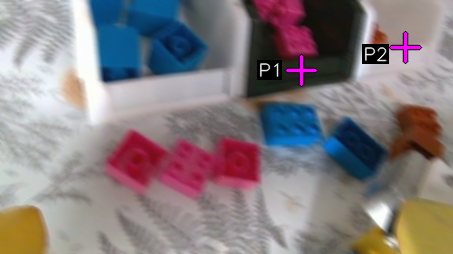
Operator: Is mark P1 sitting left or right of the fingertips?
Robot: Right.
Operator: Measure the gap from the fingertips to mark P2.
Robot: ~34.1 cm.
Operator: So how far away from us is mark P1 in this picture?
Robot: ~30.8 cm.
